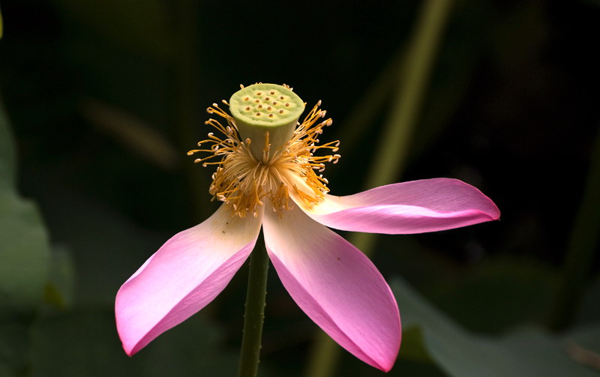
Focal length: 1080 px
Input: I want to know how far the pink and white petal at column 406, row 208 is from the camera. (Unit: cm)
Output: 43.7
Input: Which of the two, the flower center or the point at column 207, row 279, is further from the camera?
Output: flower center
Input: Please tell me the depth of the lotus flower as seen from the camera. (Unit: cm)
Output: 47.3
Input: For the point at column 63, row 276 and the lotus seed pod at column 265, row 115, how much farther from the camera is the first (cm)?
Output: 23.9
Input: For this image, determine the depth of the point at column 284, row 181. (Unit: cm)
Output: 49.5
